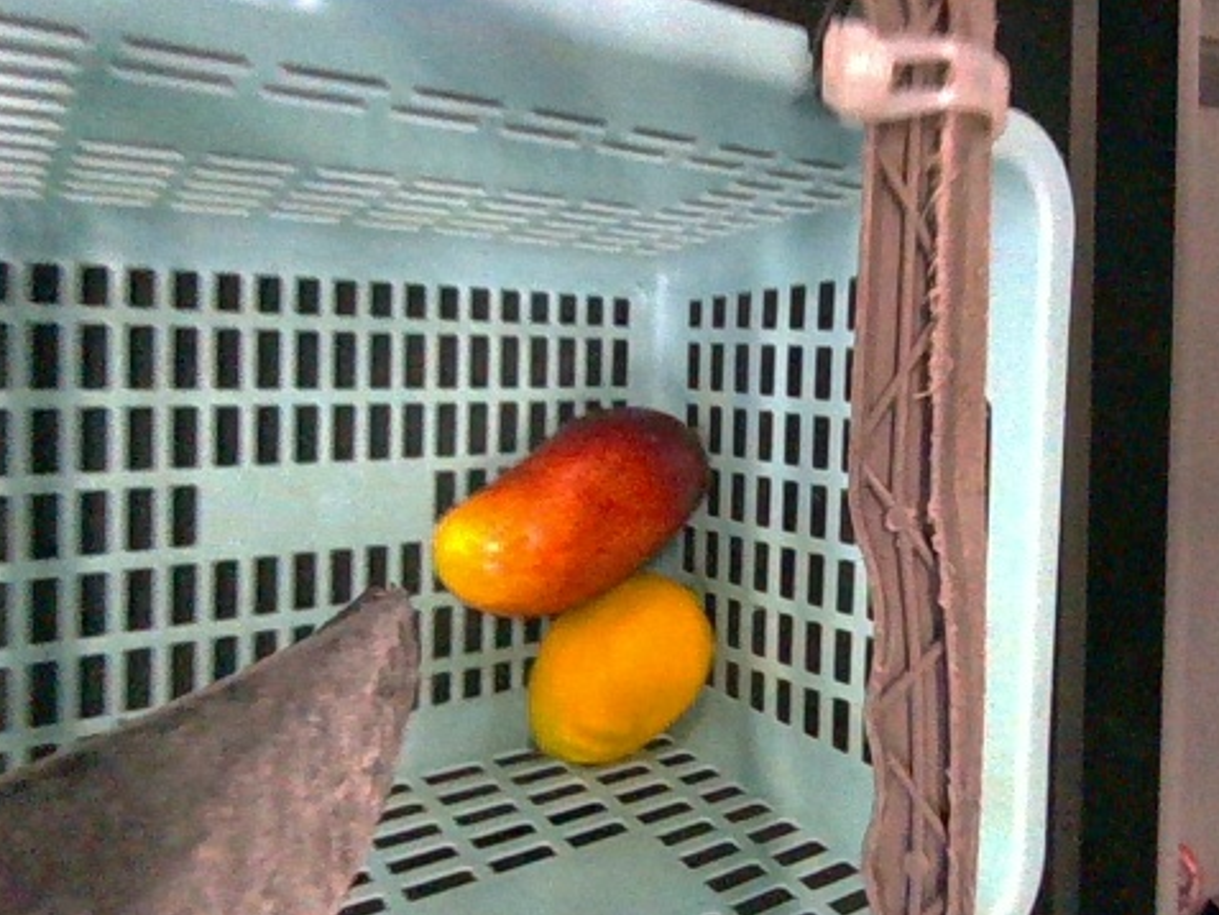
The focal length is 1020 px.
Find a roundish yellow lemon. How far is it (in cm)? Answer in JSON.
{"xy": [624, 660], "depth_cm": 40.2}
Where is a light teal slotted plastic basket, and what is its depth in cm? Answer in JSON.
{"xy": [277, 259], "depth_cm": 36.4}
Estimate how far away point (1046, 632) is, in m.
0.349
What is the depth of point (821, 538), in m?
0.401
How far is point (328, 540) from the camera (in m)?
0.380
